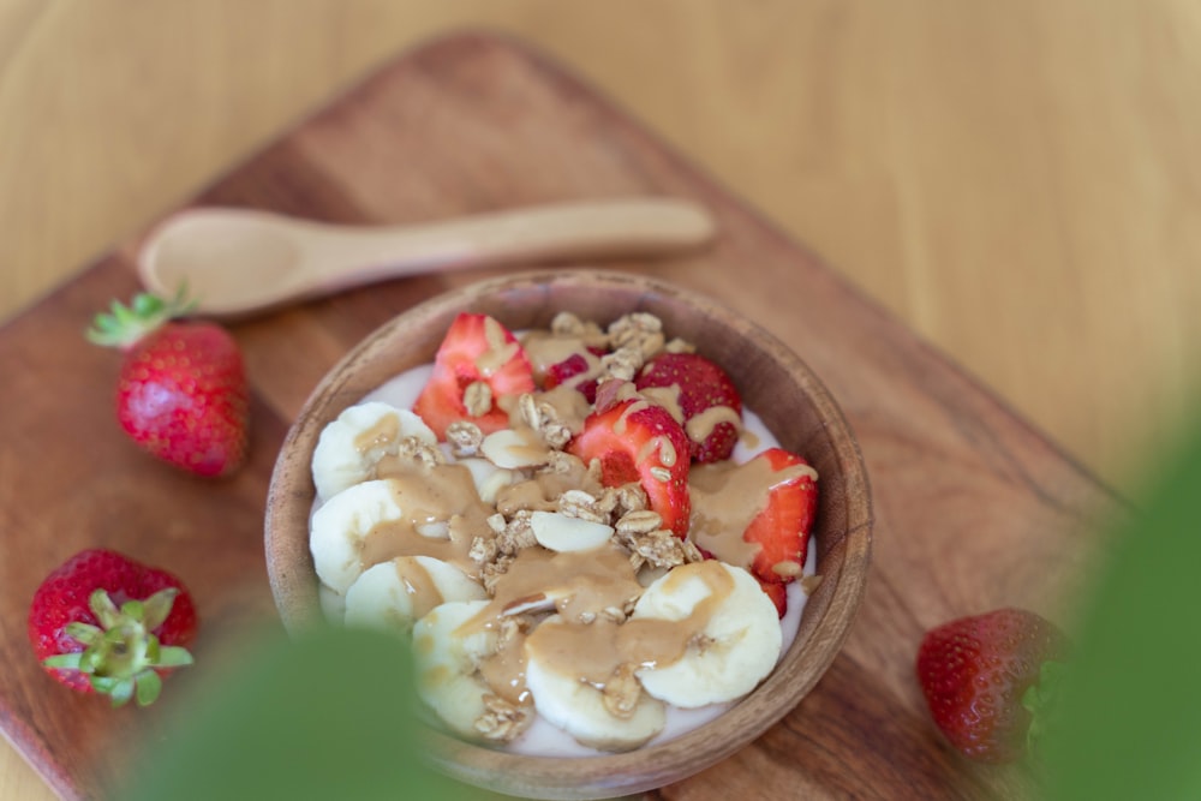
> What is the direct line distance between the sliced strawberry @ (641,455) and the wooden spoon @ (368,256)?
The distance separating the sliced strawberry @ (641,455) and the wooden spoon @ (368,256) is roughly 11.4 centimetres.
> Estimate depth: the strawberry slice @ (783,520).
The strawberry slice @ (783,520) lies at roughly 32.7 centimetres from the camera.
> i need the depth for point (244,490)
The camera is separated from point (244,490) by 37.5 centimetres.
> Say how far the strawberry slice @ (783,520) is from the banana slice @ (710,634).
As the crow flies, the strawberry slice @ (783,520) to the banana slice @ (710,634) is 3.2 centimetres.
